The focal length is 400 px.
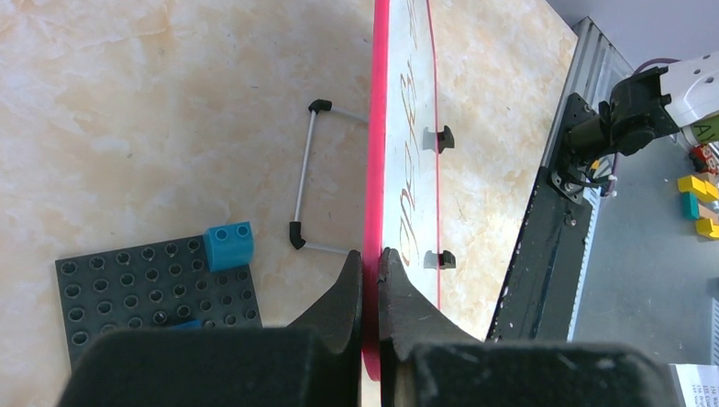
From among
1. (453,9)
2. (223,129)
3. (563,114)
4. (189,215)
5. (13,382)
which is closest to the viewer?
(13,382)

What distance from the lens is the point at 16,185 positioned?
0.285m

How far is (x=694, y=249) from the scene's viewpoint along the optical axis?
2.389 feet

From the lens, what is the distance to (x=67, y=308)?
27.3 cm

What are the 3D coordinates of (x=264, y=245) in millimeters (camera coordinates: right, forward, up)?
(-84, 355, -37)

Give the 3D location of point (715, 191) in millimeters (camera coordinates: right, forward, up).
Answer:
(741, 787, 26)

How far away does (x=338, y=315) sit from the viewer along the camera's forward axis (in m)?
0.088

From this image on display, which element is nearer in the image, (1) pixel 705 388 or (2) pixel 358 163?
(2) pixel 358 163

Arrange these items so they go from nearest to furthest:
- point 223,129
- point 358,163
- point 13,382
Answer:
point 13,382 → point 223,129 → point 358,163

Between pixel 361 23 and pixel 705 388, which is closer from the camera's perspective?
pixel 361 23

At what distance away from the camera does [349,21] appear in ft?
1.523

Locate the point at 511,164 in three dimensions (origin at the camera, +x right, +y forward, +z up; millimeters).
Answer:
(210, 541, 54)

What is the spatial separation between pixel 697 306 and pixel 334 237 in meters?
0.713

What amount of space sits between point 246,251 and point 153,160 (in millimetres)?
110

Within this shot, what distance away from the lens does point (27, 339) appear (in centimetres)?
26.7

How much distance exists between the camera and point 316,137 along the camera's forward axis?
0.406 m

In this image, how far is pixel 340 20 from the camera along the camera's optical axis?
45.8 centimetres

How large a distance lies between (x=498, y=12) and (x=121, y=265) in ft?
2.013

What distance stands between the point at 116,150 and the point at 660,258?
31.76 inches

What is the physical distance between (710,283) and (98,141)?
989mm

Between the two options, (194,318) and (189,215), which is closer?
(194,318)

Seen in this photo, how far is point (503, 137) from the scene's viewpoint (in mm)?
548

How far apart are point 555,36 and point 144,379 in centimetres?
80.4
